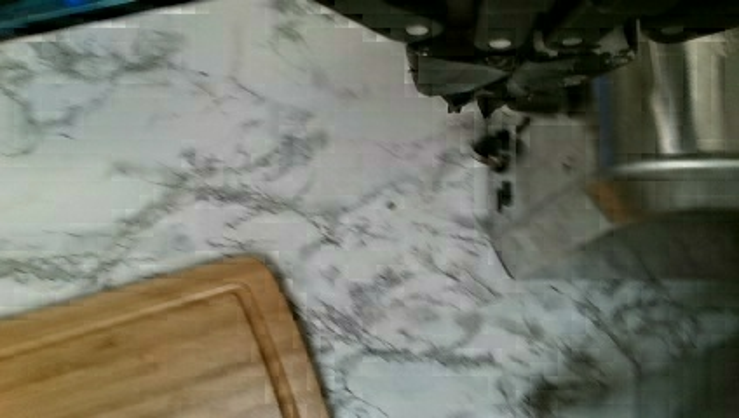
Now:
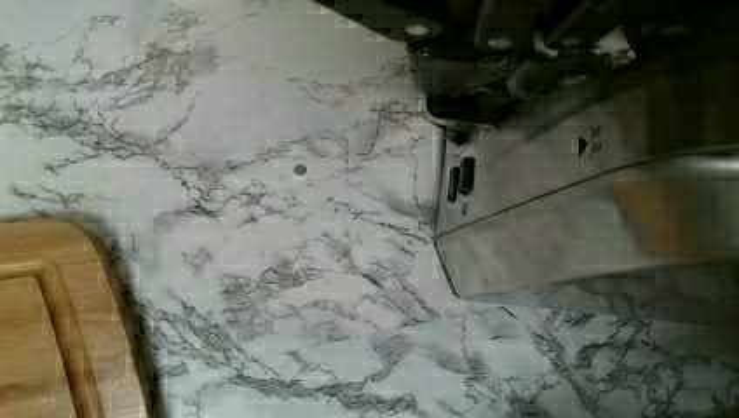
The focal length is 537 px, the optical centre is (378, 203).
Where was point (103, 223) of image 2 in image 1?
[268, 257]
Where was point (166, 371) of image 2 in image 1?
[319, 349]
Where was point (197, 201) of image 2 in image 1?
[326, 235]
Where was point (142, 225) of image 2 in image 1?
[292, 256]
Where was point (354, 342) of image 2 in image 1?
[443, 320]
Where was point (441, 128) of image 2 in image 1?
[486, 163]
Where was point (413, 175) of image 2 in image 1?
[471, 198]
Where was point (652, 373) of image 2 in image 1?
[674, 323]
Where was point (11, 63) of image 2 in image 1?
[196, 161]
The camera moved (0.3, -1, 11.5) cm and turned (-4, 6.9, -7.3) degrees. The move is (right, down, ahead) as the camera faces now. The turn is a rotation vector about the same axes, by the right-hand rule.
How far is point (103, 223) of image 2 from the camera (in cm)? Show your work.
Same point in image 1: (268, 257)
Lens distortion: small
With the camera's turn undone = (268, 257) rotated by (4, -6.9, 7.3) degrees = (195, 202)
Shift in x = 195 - 103 = 92 px
Pixels from centre = 195 - 378 = -183 px
Depth = (focal length * move right - pixels from centre * move ahead) / shift = (537 * 0.3 - (-183) * 11.5) / 92 = (161.1 - (-2104.5)) / 92 = 2265.6 / 92 = 24.6 cm
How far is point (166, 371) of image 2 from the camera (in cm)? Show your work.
Same point in image 1: (319, 349)
Lens distortion: small
With the camera's turn undone = (319, 349) rotated by (4, -6.9, 7.3) degrees = (238, 299)
Shift in x = 238 - 166 = 72 px
Pixels from centre = 238 - 378 = -140 px
Depth = (focal length * move right - pixels from centre * move ahead) / shift = (537 * 0.3 - (-140) * 11.5) / 72 = (161.1 - (-1610)) / 72 = 1771.1 / 72 = 24.6 cm
